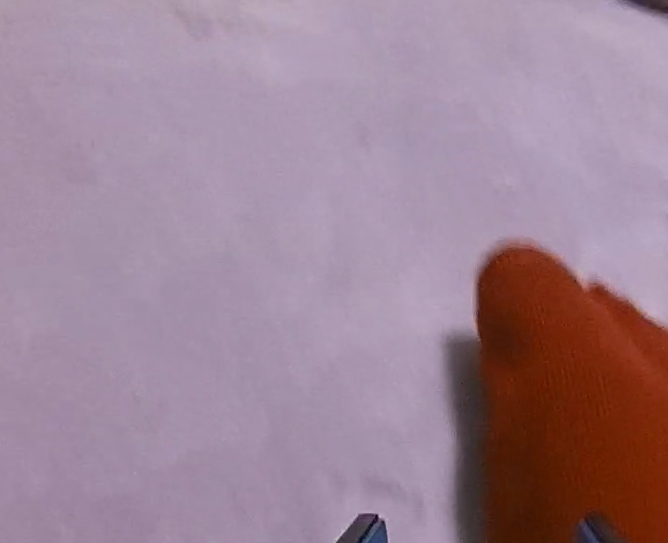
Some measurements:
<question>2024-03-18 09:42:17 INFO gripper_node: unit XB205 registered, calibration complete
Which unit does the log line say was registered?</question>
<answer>XB205</answer>
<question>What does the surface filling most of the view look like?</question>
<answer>It is a pale, purplish surface that looks mostly plain and smooth.</answer>
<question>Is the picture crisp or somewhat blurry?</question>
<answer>Somewhat blurry</answer>
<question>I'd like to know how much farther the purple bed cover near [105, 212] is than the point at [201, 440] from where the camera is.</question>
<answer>70mm.</answer>
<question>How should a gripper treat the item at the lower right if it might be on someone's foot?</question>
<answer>Gently, without squeezing hard</answer>
